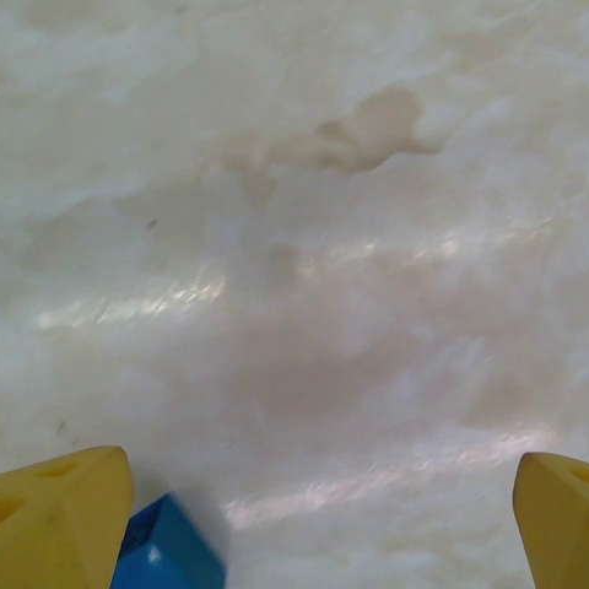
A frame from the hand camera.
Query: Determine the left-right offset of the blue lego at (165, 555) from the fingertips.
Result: Left: 1.9 inches.
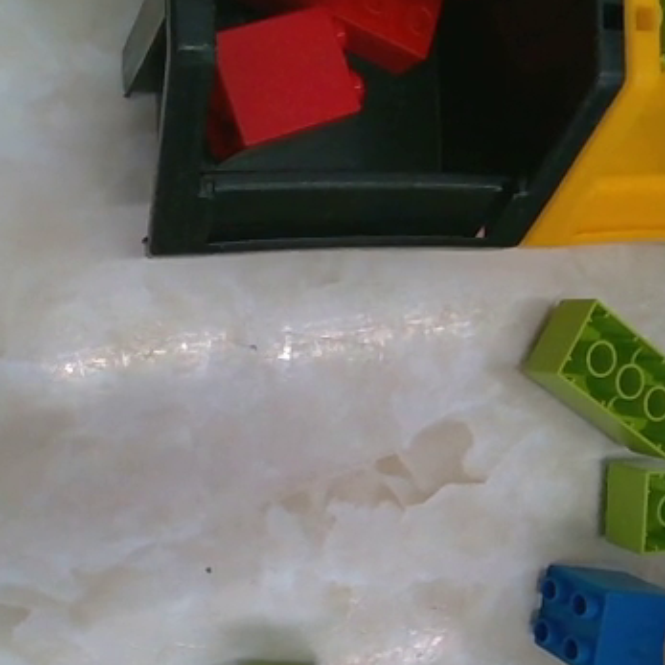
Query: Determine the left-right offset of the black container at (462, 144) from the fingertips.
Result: Right: 2.2 inches.
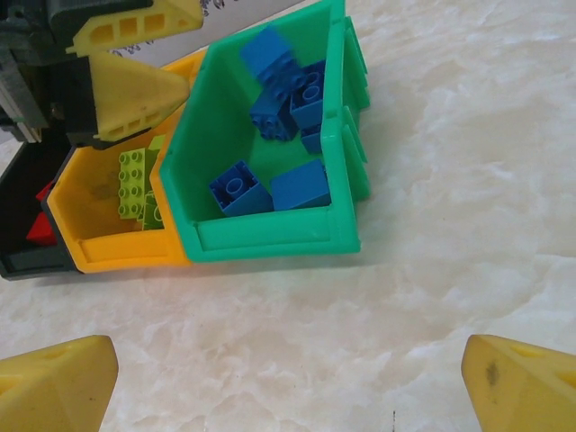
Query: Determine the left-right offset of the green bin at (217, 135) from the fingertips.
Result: Left: 2.2 inches.
